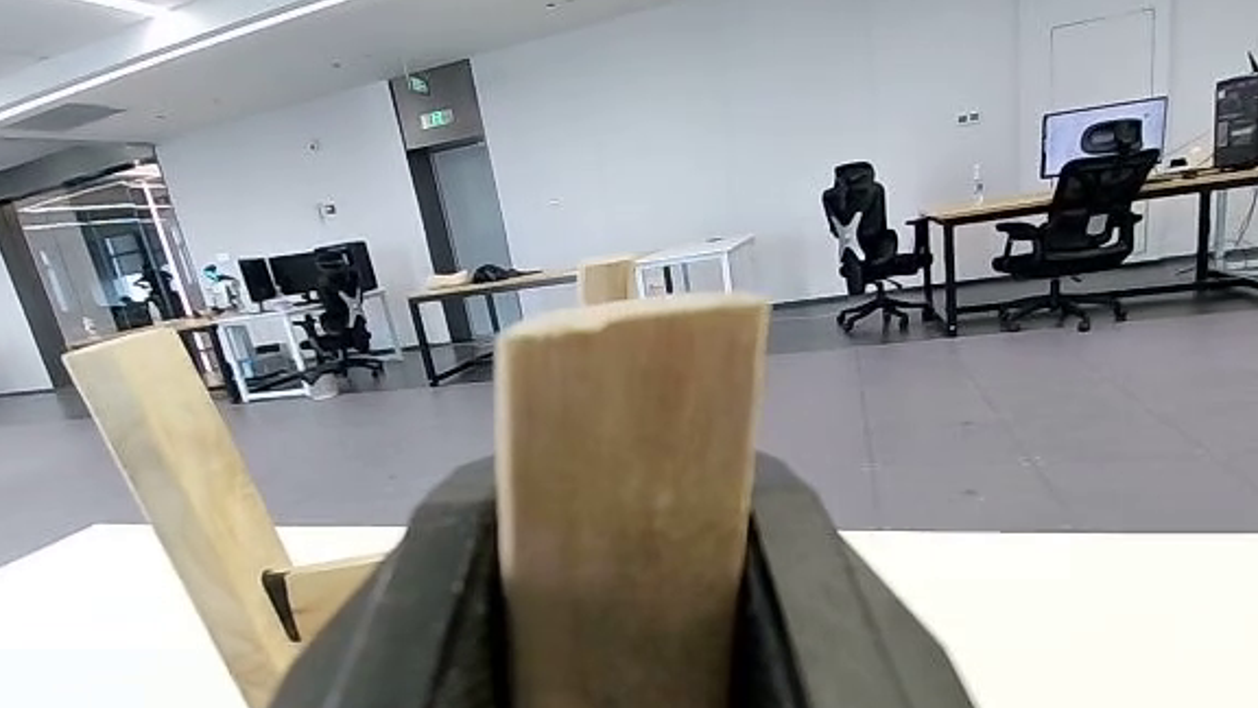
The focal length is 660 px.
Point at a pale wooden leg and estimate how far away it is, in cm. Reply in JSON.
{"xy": [630, 398], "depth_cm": 6.1}
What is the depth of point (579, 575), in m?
0.07
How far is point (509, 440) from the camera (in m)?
0.06
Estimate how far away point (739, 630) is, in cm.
6.8
